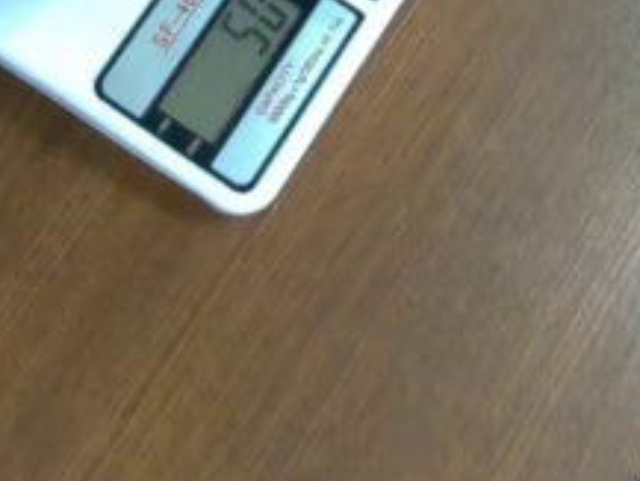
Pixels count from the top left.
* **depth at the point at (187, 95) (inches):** 11
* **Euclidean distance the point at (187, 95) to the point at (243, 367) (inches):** 3
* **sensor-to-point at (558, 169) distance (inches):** 12
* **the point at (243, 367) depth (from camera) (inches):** 11
